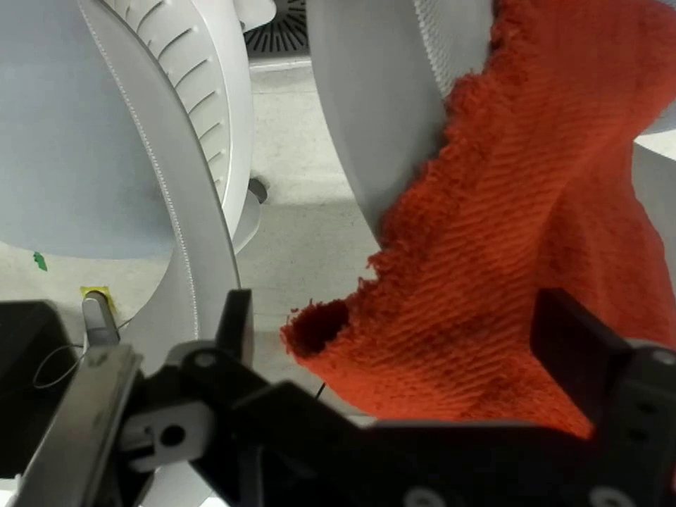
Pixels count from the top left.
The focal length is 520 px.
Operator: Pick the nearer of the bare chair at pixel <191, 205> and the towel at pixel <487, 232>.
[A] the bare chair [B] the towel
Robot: [B] the towel
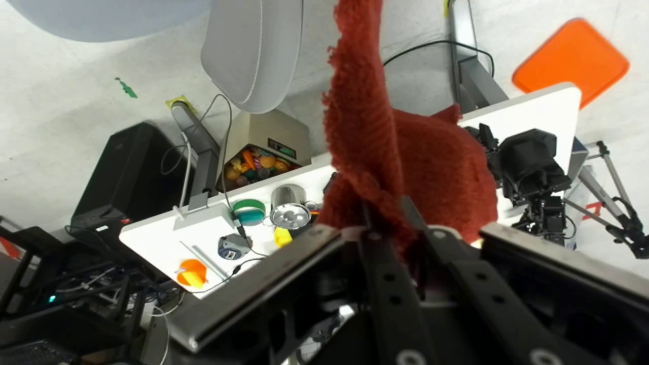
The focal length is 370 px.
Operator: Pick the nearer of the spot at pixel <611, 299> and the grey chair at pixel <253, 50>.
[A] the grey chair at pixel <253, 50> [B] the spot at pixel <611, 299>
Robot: [B] the spot at pixel <611, 299>
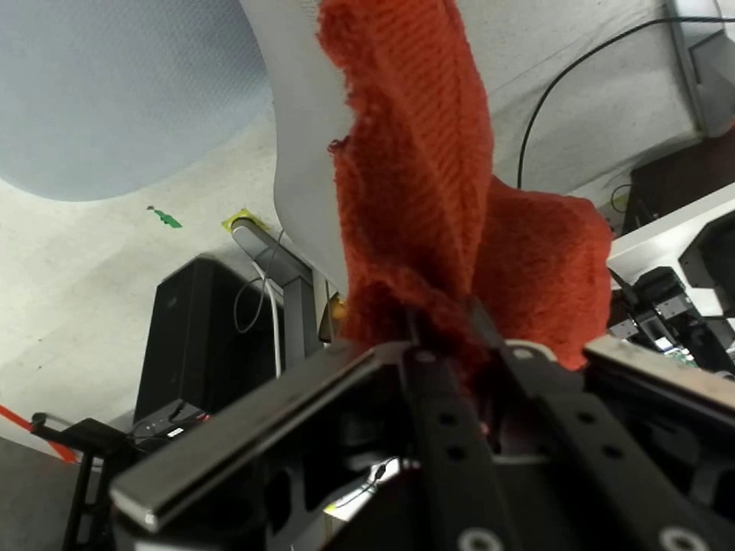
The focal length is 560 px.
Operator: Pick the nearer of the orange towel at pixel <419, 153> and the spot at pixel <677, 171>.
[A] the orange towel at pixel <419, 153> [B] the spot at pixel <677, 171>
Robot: [A] the orange towel at pixel <419, 153>
